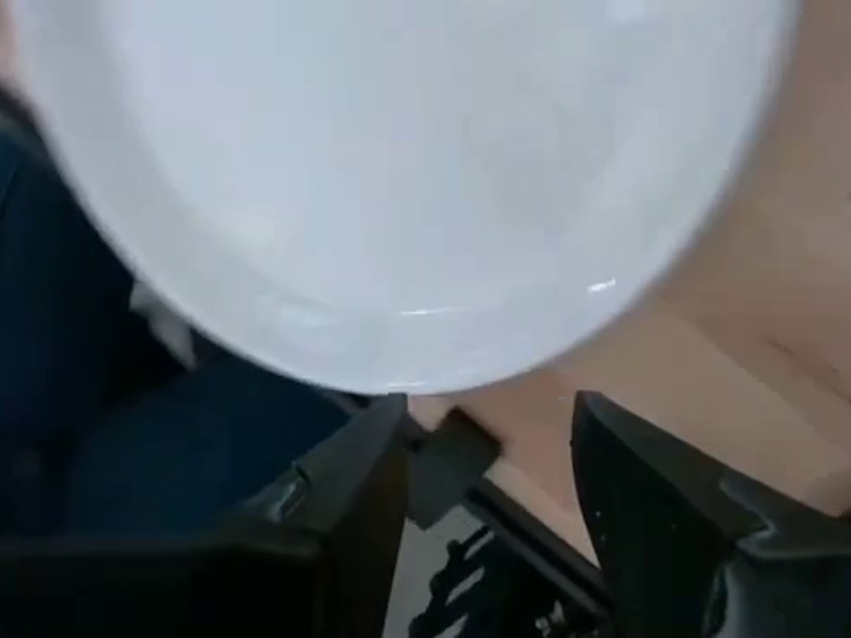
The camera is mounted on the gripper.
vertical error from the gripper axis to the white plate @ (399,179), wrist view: up 3 cm
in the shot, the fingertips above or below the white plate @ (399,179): below
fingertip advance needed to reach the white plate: 9 cm
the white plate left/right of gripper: left
